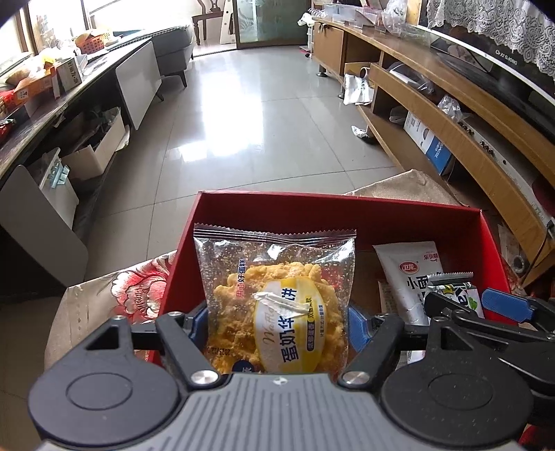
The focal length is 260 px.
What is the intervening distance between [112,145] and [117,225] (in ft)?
0.823

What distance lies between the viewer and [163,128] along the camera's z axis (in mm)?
958

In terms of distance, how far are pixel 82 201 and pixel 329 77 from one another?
1415 millimetres

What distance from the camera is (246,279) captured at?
13.5 cm

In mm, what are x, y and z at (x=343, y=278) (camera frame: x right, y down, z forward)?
(35, 20, 138)

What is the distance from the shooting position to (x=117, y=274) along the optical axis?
247 mm

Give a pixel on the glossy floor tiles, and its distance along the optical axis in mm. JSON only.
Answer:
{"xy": [222, 115], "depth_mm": 994}

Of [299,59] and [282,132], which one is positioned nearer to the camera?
[282,132]

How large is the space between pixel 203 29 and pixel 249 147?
271.6 cm

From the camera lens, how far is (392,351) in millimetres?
75

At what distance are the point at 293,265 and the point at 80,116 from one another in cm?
81.8

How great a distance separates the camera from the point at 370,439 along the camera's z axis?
0.126ft

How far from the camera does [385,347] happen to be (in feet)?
0.246

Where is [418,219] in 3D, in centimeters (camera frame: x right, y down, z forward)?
(13.0, -2.0, 21.7)

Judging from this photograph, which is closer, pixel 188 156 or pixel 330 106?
pixel 188 156

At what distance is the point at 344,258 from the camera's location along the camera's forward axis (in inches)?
5.65

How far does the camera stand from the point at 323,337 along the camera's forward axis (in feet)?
0.388
